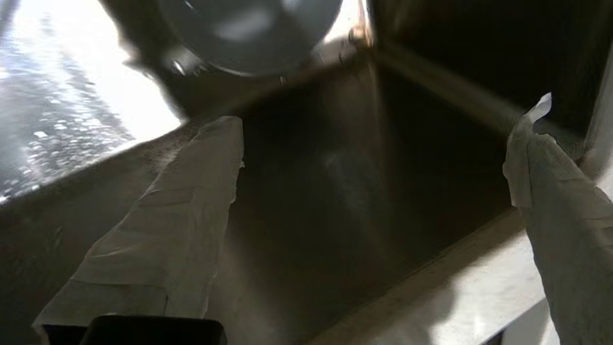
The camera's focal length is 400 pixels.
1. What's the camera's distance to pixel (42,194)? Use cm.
31.5 cm from the camera.
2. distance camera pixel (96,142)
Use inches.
Somewhere near 12.0 in.
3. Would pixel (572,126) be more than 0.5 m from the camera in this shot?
No
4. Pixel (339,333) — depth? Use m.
Close to 0.192 m.
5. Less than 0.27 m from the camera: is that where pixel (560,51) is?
Yes
